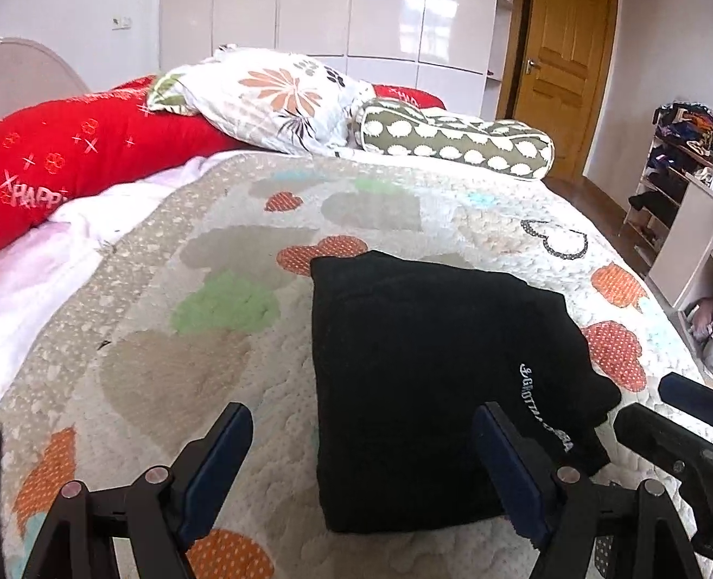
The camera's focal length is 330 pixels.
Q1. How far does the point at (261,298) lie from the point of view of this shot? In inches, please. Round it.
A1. 11in

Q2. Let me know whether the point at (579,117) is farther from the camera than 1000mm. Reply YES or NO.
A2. YES

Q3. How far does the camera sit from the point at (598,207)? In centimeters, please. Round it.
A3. 210cm

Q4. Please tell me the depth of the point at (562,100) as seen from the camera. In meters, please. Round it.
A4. 2.06m

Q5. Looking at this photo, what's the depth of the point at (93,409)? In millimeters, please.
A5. 177mm

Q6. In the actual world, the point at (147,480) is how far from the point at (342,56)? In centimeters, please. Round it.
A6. 214cm

